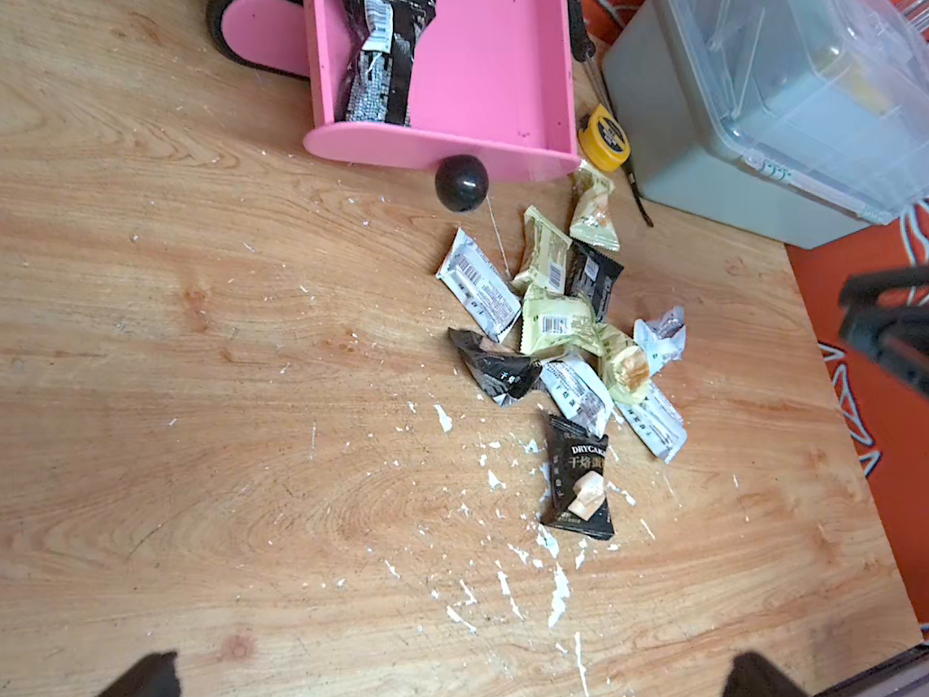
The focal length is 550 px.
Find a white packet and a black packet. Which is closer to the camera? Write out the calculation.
White packet: pixel (466, 270), depth ≈ 40.5 cm
Black packet: pixel (390, 9), depth ≈ 30.9 cm
Comparison: 30.9 < 40.5
Closer to the camera: black packet
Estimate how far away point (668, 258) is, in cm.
59.7
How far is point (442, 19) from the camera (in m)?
0.344
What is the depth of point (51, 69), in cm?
30.0
